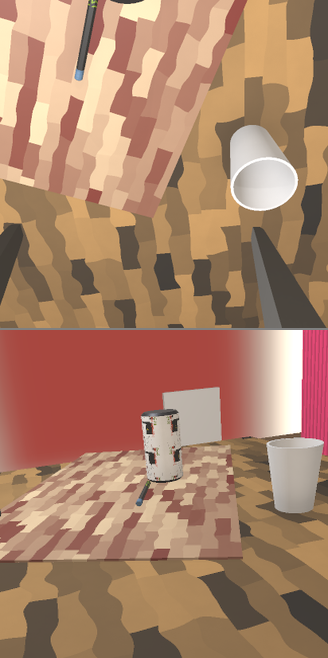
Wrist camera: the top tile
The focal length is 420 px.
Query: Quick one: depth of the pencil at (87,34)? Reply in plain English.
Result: The picture puts the pencil at (87,34) at a depth of 43.8 centimetres.
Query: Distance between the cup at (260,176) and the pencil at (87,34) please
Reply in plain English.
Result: The distance of the cup at (260,176) from the pencil at (87,34) is about 25.5 centimetres.
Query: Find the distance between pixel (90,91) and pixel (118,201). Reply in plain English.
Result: The real-world distance between pixel (90,91) and pixel (118,201) is approximately 16.3 centimetres.
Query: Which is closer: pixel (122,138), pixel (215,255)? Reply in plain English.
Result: Of pixel (122,138) and pixel (215,255), the shallower in depth is pixel (122,138).
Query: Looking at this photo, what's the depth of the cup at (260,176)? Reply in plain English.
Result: Measured from the camera, the cup at (260,176) is 50.5 centimetres away.
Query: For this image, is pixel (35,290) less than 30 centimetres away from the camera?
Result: Nope.
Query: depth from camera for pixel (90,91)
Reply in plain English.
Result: Measured from the camera, pixel (90,91) is 48.2 centimetres away.
